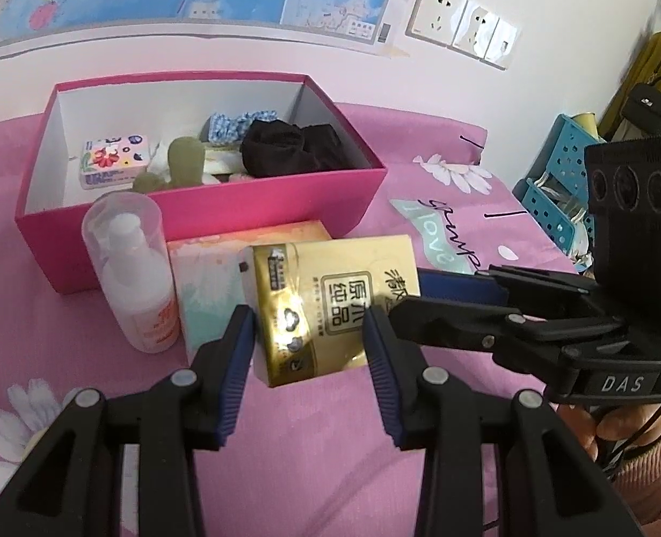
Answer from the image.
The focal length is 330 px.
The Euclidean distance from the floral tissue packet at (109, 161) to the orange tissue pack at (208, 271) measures 17.4 cm.
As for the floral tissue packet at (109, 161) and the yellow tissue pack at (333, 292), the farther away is the floral tissue packet.
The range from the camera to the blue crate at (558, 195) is 73.7 cm.
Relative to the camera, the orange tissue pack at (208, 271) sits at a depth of 19.5 cm.
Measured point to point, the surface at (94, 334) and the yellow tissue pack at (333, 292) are 19.2 cm apart.
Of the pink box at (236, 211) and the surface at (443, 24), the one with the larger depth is the surface at (443, 24).
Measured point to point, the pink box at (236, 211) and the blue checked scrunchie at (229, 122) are 16.6 cm apart.
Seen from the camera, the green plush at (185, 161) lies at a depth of 20.0 cm.
